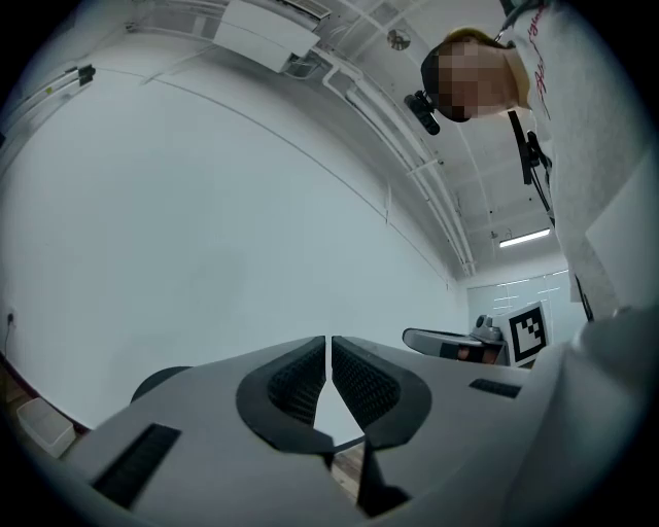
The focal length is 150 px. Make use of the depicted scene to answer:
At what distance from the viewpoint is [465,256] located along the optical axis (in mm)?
3062

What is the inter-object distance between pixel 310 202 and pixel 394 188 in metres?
1.571

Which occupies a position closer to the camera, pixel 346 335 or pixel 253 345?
pixel 253 345

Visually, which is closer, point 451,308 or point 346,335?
point 346,335

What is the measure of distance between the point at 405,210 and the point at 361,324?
1761 millimetres

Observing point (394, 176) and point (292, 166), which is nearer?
point (292, 166)

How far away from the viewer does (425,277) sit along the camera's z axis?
209.2 centimetres

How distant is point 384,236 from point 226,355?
1.541 meters

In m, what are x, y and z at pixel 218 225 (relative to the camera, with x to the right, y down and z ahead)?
(-0.511, -0.167, 0.622)

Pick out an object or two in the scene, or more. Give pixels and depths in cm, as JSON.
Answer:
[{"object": "bare white wall", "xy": [207, 225], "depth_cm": 59.0}]

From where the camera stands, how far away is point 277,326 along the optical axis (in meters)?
0.713

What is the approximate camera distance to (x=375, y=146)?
1932 millimetres

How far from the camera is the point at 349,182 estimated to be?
131.3 centimetres

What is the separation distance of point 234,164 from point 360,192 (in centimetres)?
108.6

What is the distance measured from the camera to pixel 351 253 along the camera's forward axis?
114.1 cm

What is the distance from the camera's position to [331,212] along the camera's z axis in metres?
1.088

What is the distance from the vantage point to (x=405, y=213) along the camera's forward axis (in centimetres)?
200.7

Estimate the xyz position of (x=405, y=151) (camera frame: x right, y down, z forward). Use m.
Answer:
(0.812, -1.183, 1.365)
